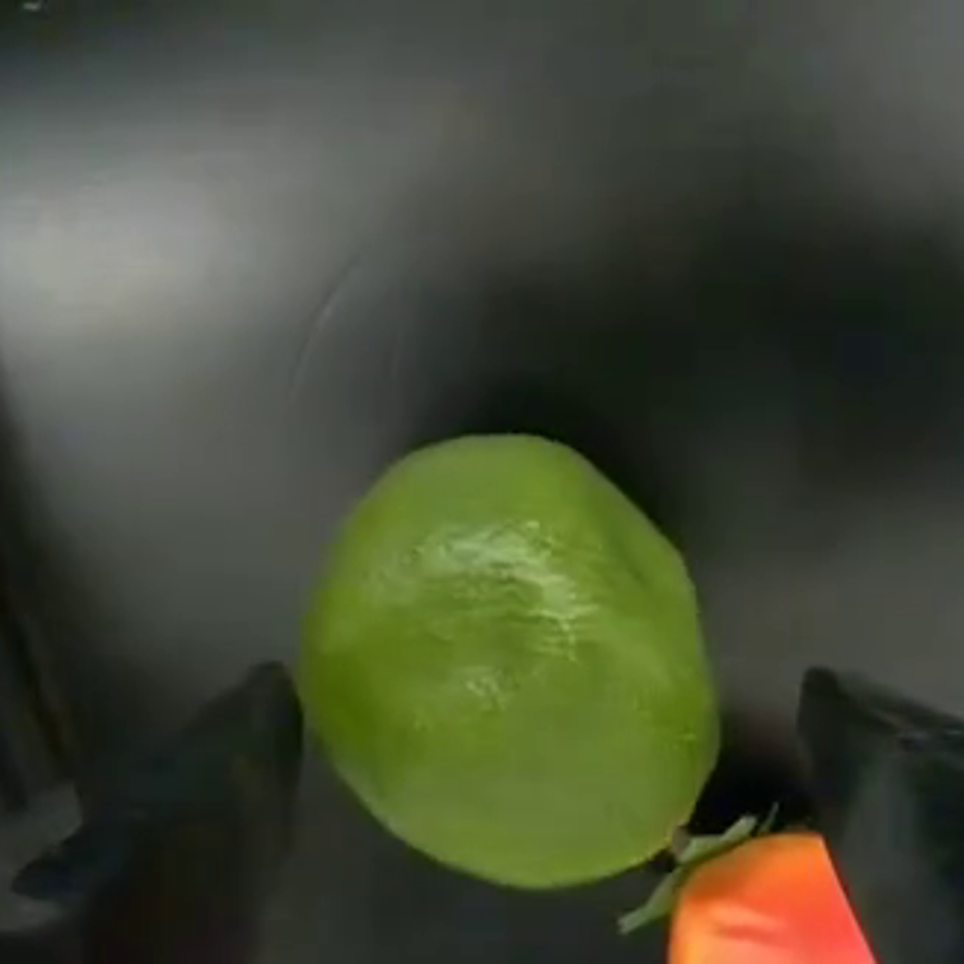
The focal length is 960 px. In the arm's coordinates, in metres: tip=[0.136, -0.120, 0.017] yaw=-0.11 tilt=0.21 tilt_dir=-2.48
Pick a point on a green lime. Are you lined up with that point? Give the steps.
Green lime: at (508, 655)
Going straight down, the gripper lands at: (556, 707)
Gap right in the picture ≈ -0.004 m
Gap up in the picture ≈ 0.013 m
Picture right, in the arm's axes = (cos(yaw), sin(yaw)) = (cos(-0.11), sin(-0.11)) = (0.994, -0.110)
Picture up, in the arm's axes = (-sin(yaw), cos(yaw)) = (0.110, 0.994)
Move = gap right × picture right + gap up × picture up = -0.004 × (0.994, -0.110) + 0.013 × (0.110, 0.994) = (-0.003, 0.013) m
Goal = tip + move = (0.136, -0.120) + (-0.003, 0.013) = (0.133, -0.107) m
Distance to move = √((-0.003)² + 0.013²) = 0.013 m
Lined up (within 0.02 m)? 0.013 < 0.02, so yes
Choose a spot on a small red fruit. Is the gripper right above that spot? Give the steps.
Small red fruit: at (770, 944)
Going straight down, the gripper lands at: (556, 707)
Gap right in the picture ≈ 0.029 m
Gap up in the picture ≈ -0.034 m
Picture right, in the arm's axes = (cos(yaw), sin(yaw)) = (cos(-0.11), sin(-0.11)) = (0.994, -0.110)
Picture up, in the arm's axes = (-sin(yaw), cos(yaw)) = (0.110, 0.994)
Move = gap right × picture right + gap up × picture up = 0.029 × (0.994, -0.110) + (-0.034) × (0.110, 0.994) = (0.025, -0.037) m
Goal = tip + move = (0.136, -0.120) + (0.025, -0.037) = (0.161, -0.157) m
Distance to move = √(0.025² + (-0.037)²) = 0.045 m
Lined up (within 0.02 m)? 0.045 ≥ 0.02, so no
